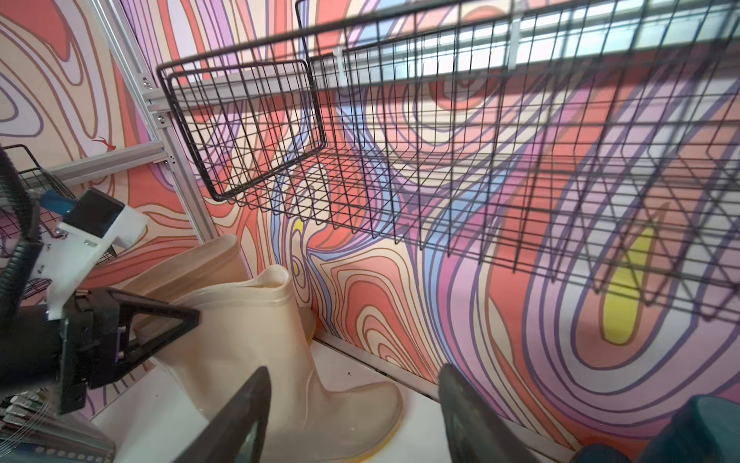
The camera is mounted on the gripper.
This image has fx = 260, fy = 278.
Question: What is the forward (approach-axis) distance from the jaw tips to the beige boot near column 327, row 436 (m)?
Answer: 0.141 m

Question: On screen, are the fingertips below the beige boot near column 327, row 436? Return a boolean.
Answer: false

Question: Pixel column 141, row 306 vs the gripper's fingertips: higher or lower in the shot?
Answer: higher

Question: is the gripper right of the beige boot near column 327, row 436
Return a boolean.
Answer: true

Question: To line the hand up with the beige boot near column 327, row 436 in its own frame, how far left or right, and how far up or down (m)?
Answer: left by 0.042 m; down by 0.311 m

